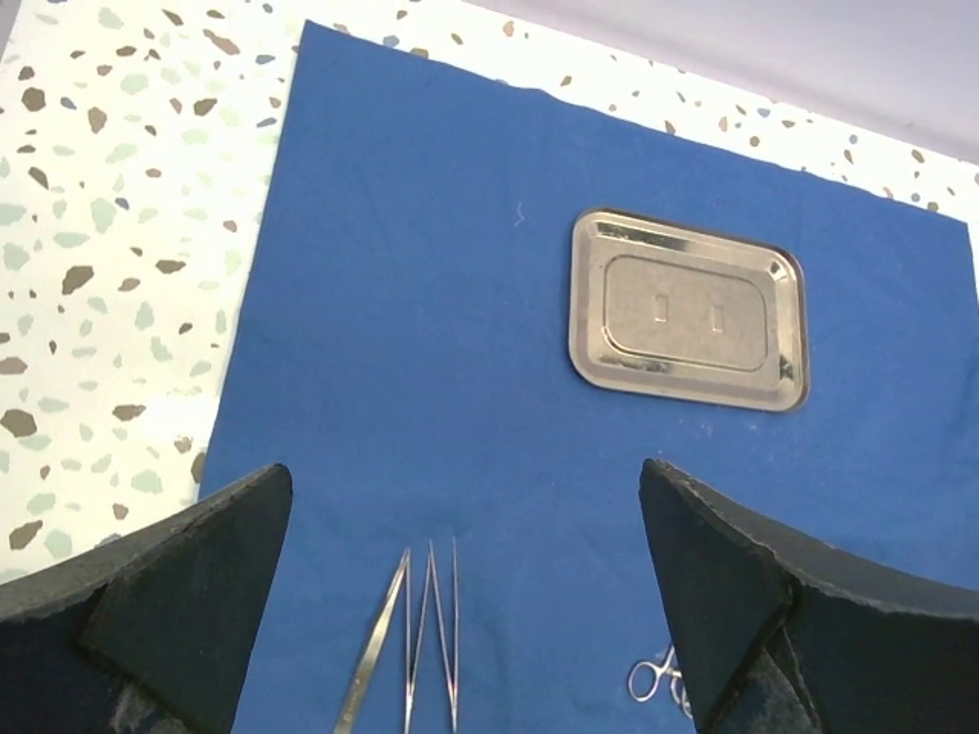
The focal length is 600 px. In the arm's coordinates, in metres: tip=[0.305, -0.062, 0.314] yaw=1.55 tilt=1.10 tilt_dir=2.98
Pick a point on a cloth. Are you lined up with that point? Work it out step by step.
Cloth: pixel (403, 373)
Where the gripper would land if it went straight down: (367, 500)
Offset right in the picture ~ 0.021 m
Offset up in the picture ~ 0.094 m
Picture right, in the arm's axes = (cos(yaw), sin(yaw)) = (cos(1.55), sin(1.55)) = (0.021, 1.000)
Picture up, in the arm's axes = (-sin(yaw), cos(yaw)) = (-1.000, 0.021)
Move = offset right * picture right + offset up * picture up = 0.021 * (0.021, 1.000) + 0.094 * (-1.000, 0.021) = (-0.094, 0.023) m
Target = tip + move = (0.305, -0.062) + (-0.094, 0.023) = (0.211, -0.039) m
Length of the move = sqrt((-0.094)**2 + 0.023**2) = 0.097 m
Lined up (within 0.02 m)? 0.097 >= 0.02, so no
